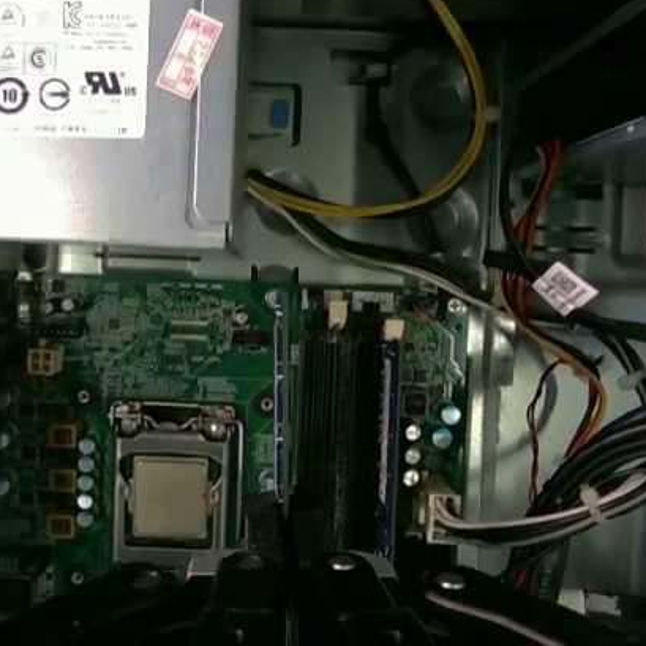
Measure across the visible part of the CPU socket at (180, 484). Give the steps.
Real span ≈ 4.9 cm
Edges: (116, 484), (239, 484)
Span in the image = 239 - 116 = 123 px
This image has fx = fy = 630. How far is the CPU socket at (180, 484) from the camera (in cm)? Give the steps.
Depth = focal length * real span / span in the image = 630 * 4.9 / 123 = 25.1 cm
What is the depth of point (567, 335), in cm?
25.4
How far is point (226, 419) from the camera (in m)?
0.250
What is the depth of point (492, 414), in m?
0.259
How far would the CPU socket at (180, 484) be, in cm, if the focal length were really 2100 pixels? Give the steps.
Depth = focal length * real span / span in the image = 2100 * 4.9 / 123 = 83.7 cm
